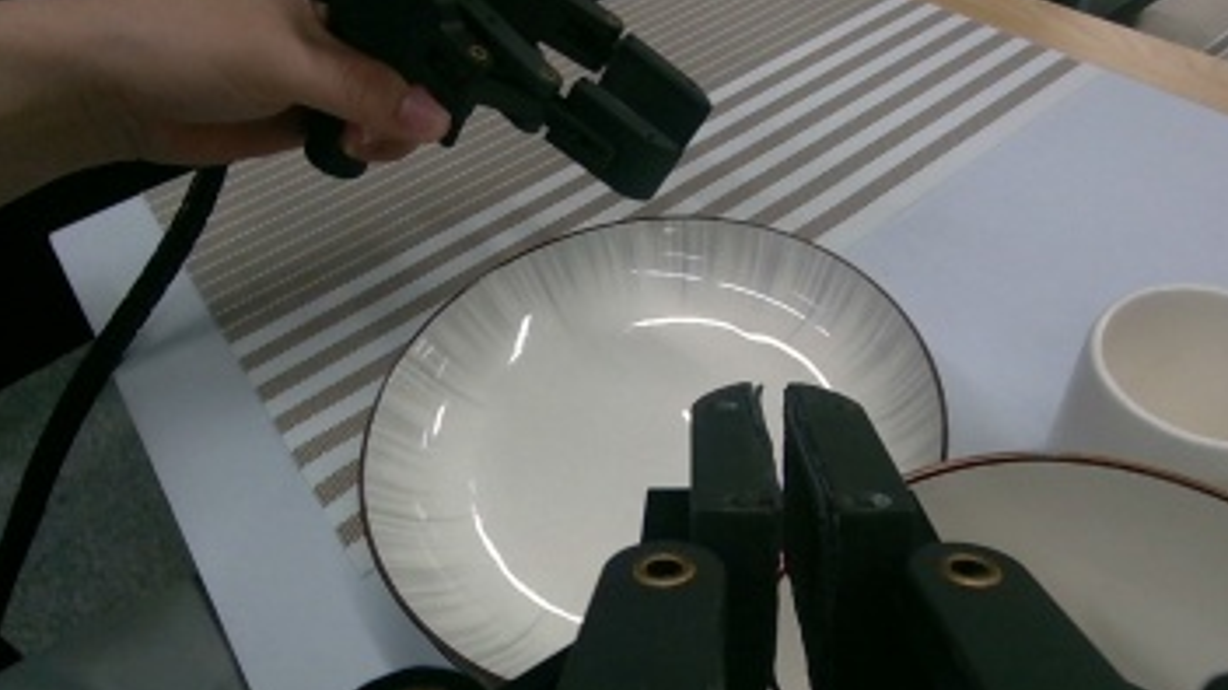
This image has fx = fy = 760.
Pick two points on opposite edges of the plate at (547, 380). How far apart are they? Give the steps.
True size ≈ 18.3 cm
Edges: (373, 539), (872, 285)
Apparent size = √((872 - 373)² + (539 - 285)²) = 560 px
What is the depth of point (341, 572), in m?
0.267
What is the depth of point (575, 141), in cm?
24.0
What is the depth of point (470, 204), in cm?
39.2
